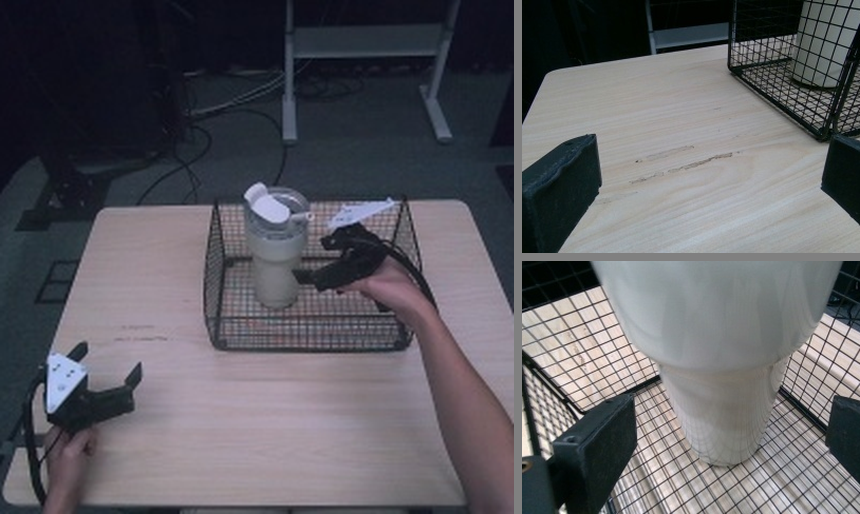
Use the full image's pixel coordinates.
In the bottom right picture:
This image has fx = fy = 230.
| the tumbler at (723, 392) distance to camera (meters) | 0.109 |
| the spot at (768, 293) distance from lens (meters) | 0.064 |
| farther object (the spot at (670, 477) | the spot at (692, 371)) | spot at (670, 477) |
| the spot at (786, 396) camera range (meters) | 0.246 |
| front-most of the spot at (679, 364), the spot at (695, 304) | spot at (695, 304) |
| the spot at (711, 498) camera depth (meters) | 0.197 |
